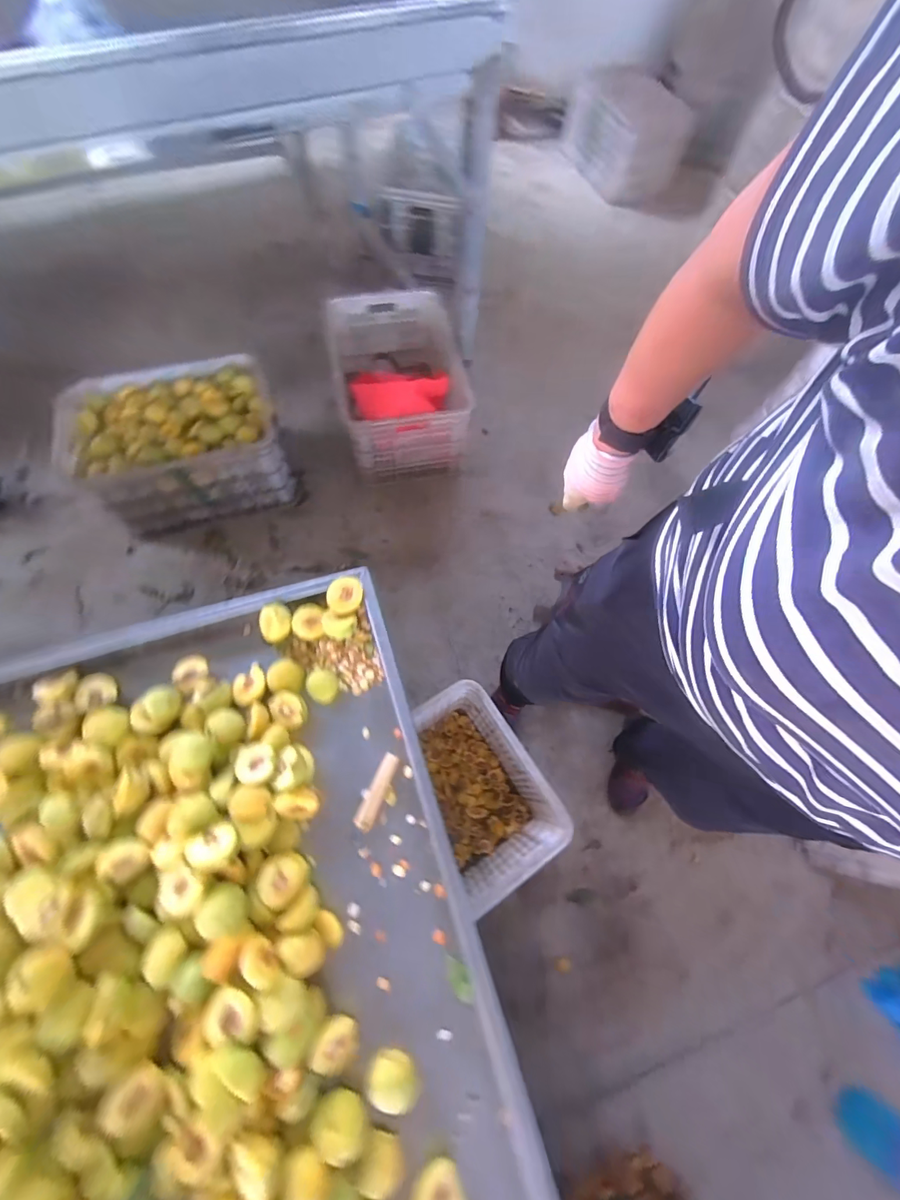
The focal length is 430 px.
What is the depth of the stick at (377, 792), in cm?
69.0
